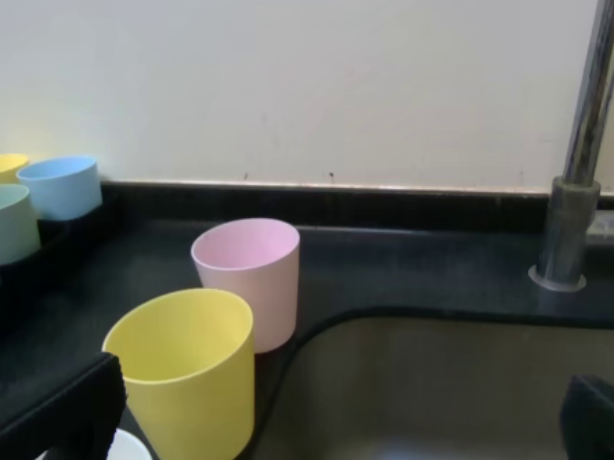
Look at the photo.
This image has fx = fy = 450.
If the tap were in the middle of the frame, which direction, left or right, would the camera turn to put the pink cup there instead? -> left
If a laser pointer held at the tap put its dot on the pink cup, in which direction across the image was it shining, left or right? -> left
